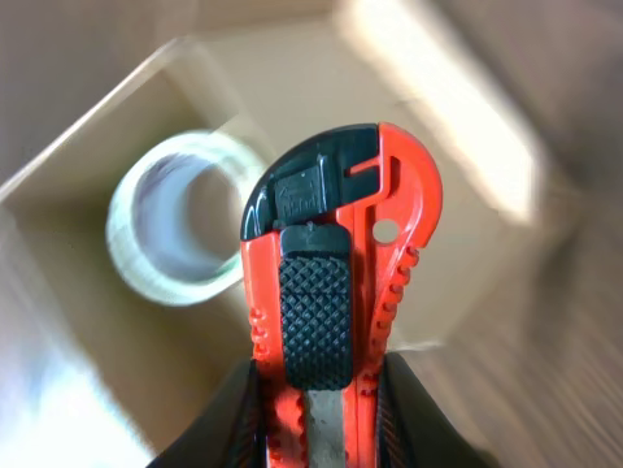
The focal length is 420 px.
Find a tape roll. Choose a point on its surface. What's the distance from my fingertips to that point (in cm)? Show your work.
Where the fingertips would meet: at (327, 387), depth ≈ 9.5 cm
Tape roll: at (174, 261), depth ≈ 26.8 cm
Ahead = object depth - fingertip depth = 26.8 - 9.5 = 17.3 cm
Right of the fingertips ≈ -9.8 cm
Down from the fingertips ≈ -1.6 cm
Distance = √(ahead² + right² + down²) = √(17.3² + (-9.8)² + (-1.6)²) = 19.9 cm
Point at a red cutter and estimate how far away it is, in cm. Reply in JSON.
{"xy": [353, 180], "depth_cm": 7.5}
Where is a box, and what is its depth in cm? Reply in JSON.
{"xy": [290, 77], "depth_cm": 30.8}
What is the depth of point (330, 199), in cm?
7.5
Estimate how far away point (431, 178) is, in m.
0.076
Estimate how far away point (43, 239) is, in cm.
25.8
